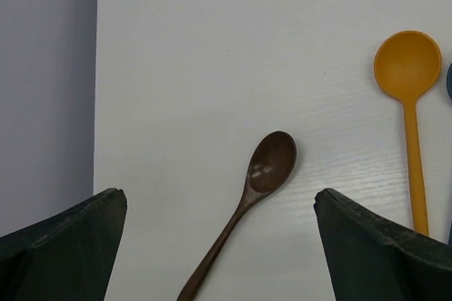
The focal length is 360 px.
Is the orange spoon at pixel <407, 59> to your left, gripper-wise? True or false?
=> false
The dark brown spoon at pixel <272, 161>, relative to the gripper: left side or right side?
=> right
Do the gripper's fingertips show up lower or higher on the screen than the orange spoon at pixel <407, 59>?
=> lower
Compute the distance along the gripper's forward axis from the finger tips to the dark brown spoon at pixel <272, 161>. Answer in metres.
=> 0.077 metres
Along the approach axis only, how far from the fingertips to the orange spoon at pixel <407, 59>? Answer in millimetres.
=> 117 millimetres
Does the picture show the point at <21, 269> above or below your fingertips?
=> below
